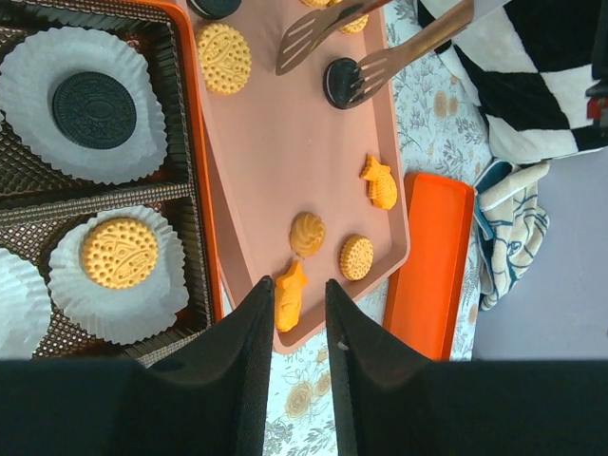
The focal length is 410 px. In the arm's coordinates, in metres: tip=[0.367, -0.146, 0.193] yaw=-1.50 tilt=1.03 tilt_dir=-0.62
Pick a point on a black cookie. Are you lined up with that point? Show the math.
Black cookie: at (340, 85)
Going straight down, the gripper lands at: (116, 235)
Offset right in the image ≈ 0.210 m
Offset up in the image ≈ 0.121 m
Image right, in the arm's axes = (cos(yaw), sin(yaw)) = (cos(-1.50), sin(-1.50)) = (0.071, -0.997)
Image up, in the arm's axes = (-sin(yaw), cos(yaw)) = (0.997, 0.071)
Move = offset right * image right + offset up * image up = 0.210 * (0.071, -0.997) + 0.121 * (0.997, 0.071) = (0.136, -0.201) m
New position = tip + move = (0.367, -0.146) + (0.136, -0.201) = (0.503, -0.347) m
Distance to move = sqrt(0.136^2 + (-0.201)^2) = 0.243 m
Lined up (within 0.02 m)? 0.243 >= 0.02, so no
